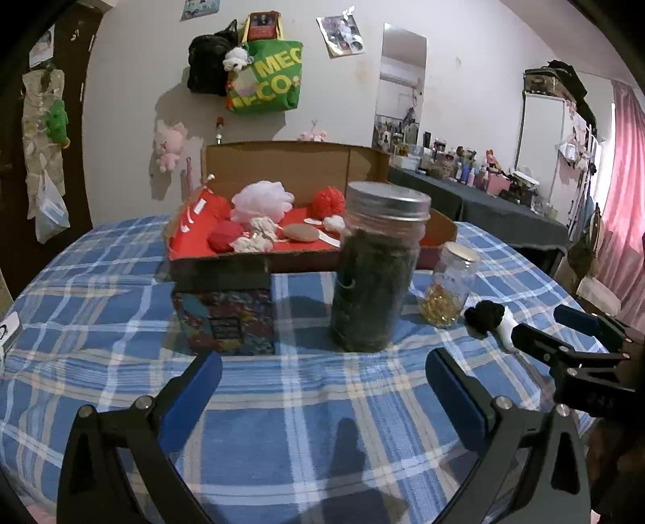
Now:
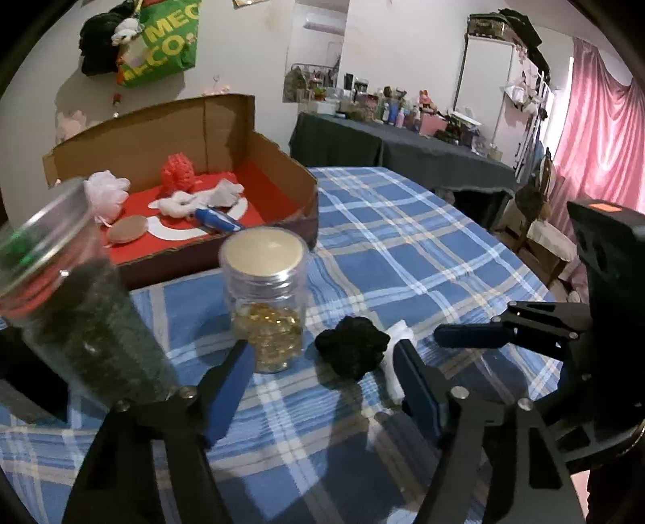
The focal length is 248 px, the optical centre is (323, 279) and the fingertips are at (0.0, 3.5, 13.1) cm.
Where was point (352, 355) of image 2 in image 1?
[490, 314]
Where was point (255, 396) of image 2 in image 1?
[439, 337]
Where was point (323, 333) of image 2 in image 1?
[469, 308]
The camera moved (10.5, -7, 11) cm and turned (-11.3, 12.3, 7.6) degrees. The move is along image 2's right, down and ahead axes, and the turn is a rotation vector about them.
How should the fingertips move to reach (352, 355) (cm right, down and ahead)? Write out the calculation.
Match in image 1: (490, 314)
Lens distortion: large, but it has little effect on this depth
With the camera's turn undone = (490, 314) rotated by (11.3, -12.3, -7.6) degrees = (421, 247)
Shift in y = 247 − 355 = -108 px
Pixels from centre = 247 − 279 = -32 px
Depth = (focal length × move down − pixels from centre × move ahead) ÷ shift = (248 × (-7) − (-32) × 11) ÷ (-108) = (-1736 − (-352)) ÷ (-108) = -1384 ÷ (-108) = 12.8 cm
Right of the camera ≈ 1.6 cm
Down from the camera ≈ 4.1 cm
Offset = (right, down, depth) − fingertips = (1.6, 4.1, 12.8) − (0.0, 3.5, 13.1) = (1.6, 0.6, -0.3) cm
Between the fingers? yes
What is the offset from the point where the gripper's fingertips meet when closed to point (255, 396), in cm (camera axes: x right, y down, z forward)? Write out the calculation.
Match in image 1: (439, 337)
Lens distortion: too large to triangulate
Estimated depth ≈ 13.0 cm
Right of the camera ≈ -4.0 cm
Down from the camera ≈ 6.8 cm
Offset = (right, down, depth) − fingertips = (-4.0, 6.8, 13.0) − (0.0, 3.5, 13.1) = (-4.0, 3.3, -0.1) cm
Between the fingers? no
